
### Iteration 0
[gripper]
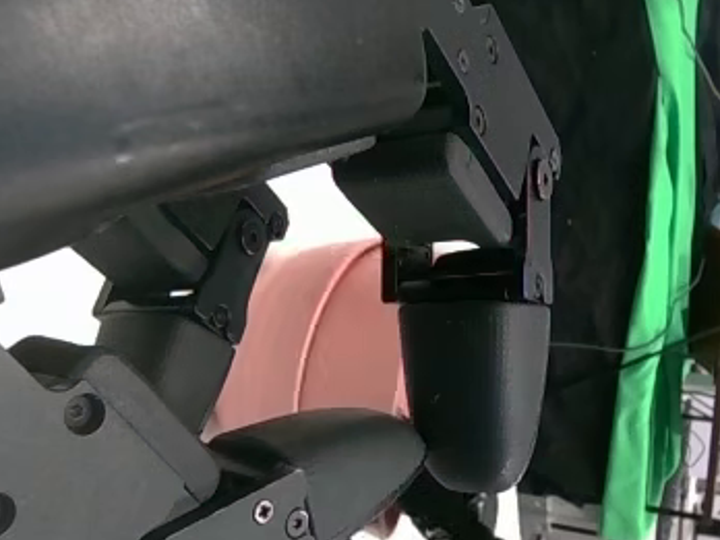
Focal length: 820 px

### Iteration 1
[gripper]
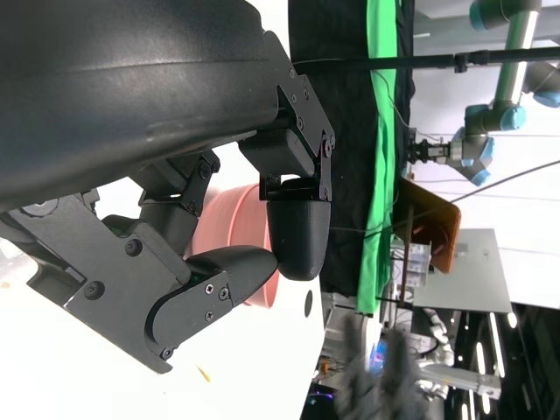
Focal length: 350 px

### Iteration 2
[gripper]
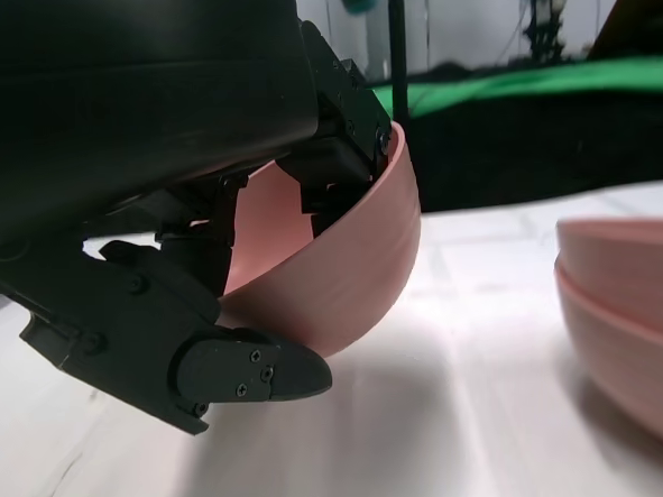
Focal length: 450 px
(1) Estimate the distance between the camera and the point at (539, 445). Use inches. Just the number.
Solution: 6.7
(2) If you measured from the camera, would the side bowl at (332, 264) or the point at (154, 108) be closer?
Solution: point at (154, 108)
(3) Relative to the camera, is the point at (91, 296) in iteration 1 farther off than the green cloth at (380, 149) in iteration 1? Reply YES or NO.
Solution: NO
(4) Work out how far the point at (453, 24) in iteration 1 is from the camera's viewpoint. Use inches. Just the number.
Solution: 64.3
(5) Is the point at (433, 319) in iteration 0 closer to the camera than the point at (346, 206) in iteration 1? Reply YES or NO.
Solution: YES
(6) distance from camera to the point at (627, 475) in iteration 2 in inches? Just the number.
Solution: 6.1
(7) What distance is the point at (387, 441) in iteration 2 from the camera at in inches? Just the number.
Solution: 7.2
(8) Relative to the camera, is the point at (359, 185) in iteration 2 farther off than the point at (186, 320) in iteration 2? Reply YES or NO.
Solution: YES
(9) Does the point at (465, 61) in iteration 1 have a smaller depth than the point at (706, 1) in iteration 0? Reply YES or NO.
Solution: YES
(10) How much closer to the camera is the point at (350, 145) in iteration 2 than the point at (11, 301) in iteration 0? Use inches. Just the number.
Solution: 4.9
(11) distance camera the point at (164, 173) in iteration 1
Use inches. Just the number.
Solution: 4.8
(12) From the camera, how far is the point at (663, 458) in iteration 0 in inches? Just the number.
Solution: 45.1
